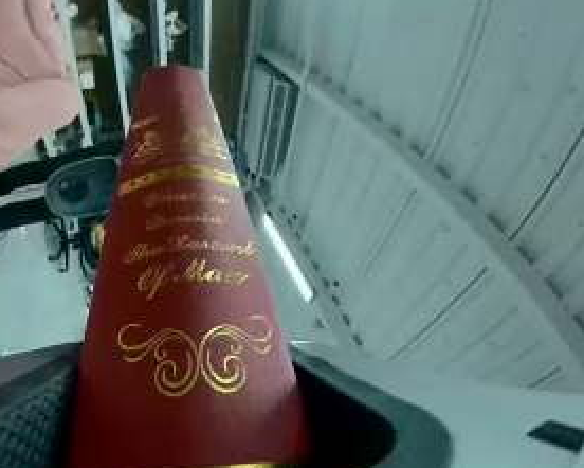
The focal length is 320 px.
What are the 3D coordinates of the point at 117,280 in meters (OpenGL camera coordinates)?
(-0.053, -0.016, -0.089)

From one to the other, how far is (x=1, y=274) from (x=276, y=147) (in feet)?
9.44

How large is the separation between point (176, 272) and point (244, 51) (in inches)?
145.36

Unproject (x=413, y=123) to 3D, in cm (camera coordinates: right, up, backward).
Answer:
(83.4, 70.1, -210.8)

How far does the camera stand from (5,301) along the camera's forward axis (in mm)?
1427

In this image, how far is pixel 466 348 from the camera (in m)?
2.13

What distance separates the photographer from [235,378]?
8.2 centimetres

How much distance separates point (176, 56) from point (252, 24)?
93.6 centimetres

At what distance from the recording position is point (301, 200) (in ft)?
11.82

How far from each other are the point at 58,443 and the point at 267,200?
4080mm

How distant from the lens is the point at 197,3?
2.24 meters

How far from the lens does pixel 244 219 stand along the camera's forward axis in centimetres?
11.6

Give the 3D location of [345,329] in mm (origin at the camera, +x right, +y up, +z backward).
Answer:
(548, -935, -3265)

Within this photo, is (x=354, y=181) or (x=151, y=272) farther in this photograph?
(x=354, y=181)

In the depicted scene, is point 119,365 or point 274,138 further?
point 274,138

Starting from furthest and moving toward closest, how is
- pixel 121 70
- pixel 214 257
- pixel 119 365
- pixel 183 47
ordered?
pixel 183 47 → pixel 121 70 → pixel 214 257 → pixel 119 365

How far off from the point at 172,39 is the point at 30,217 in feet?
6.66

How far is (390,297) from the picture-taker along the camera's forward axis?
2706mm

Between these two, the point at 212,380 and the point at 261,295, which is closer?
the point at 212,380

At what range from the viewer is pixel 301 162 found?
3.42m

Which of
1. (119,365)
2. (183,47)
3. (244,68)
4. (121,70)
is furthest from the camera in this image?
(244,68)

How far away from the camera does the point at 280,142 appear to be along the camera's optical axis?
134.76 inches
